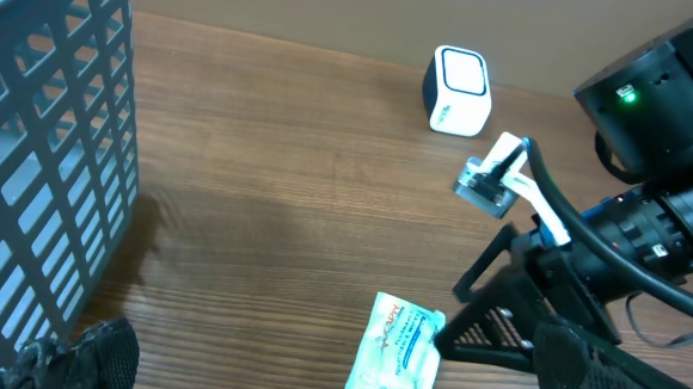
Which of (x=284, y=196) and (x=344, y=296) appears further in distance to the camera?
(x=284, y=196)

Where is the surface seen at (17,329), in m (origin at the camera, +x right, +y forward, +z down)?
(-0.177, 0.202, 0.073)

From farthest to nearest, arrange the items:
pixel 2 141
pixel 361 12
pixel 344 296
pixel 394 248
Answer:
pixel 361 12
pixel 394 248
pixel 344 296
pixel 2 141

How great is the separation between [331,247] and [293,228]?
0.047 metres

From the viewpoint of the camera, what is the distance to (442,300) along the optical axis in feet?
1.340

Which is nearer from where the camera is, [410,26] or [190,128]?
[190,128]

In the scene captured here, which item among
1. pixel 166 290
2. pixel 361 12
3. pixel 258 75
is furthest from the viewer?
pixel 361 12

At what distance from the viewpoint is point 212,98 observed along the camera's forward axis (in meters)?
0.540

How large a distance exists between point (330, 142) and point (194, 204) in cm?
20.3

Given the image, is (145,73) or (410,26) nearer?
(145,73)

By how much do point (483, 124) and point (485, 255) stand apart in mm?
333

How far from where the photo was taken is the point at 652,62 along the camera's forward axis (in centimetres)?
19.8

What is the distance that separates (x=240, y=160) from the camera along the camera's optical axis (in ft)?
1.549

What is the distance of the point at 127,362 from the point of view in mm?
87

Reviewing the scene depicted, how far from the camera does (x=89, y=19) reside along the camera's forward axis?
19.8 cm

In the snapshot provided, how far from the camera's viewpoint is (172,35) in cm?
62.1

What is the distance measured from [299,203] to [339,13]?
15.23 inches

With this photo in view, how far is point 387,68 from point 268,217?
41.2 centimetres

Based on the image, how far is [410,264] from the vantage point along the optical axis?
0.430 m

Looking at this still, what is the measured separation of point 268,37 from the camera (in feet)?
2.245

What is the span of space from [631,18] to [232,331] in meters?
0.809

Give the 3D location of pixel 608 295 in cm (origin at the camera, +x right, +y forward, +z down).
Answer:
(15.7, 23.2, 6.0)

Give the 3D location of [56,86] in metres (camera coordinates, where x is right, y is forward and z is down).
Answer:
(-0.144, 0.189, -0.054)
